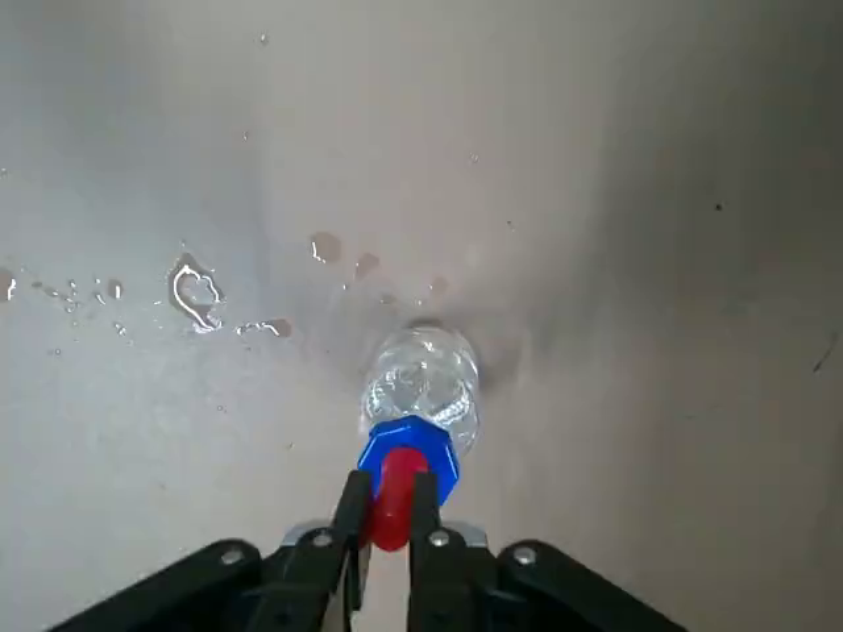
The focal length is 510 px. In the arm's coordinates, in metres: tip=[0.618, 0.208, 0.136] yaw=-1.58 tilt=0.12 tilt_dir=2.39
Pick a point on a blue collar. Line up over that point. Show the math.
Blue collar: pixel (436, 445)
Spot straight below the gripper: (395, 496)
Offset right in the picture ≈ 0.011 m
Offset up in the picture ≈ 0.007 m
Picture right, in the arm's axes = (cos(yaw), sin(yaw)) = (cos(-1.58), sin(-1.58)) = (-0.009, -1.000)
Picture up, in the arm's axes = (-sin(yaw), cos(yaw)) = (1.000, -0.009)
Move = offset right × picture right + offset up × picture up = 0.011 × (-0.009, -1.000) + 0.007 × (1.000, -0.009) = (0.007, -0.011) m
Target = tip + move = (0.618, 0.208) + (0.007, -0.011) = (0.625, 0.197) m
Distance to move = √(0.007² + (-0.011)²) = 0.013 m
Lined up before the move (within 0.02 m)? 0.013 < 0.02, so yes
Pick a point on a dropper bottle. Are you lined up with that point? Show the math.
Dropper bottle: pixel (419, 379)
Spot straight below the gripper: (395, 496)
Offset right in the picture ≈ 0.001 m
Offset up in the picture ≈ 0.015 m
Picture right, in the arm's axes = (cos(yaw), sin(yaw)) = (cos(-1.58), sin(-1.58)) = (-0.009, -1.000)
Picture up, in the arm's axes = (-sin(yaw), cos(yaw)) = (1.000, -0.009)
Move = offset right × picture right + offset up × picture up = 0.001 × (-0.009, -1.000) + 0.015 × (1.000, -0.009) = (0.015, -0.001) m
Target = tip + move = (0.618, 0.208) + (0.015, -0.001) = (0.633, 0.207) m
Distance to move = √(0.015² + (-0.001)²) = 0.015 m
Lined up (within 0.02 m)? 0.015 < 0.02, so yes
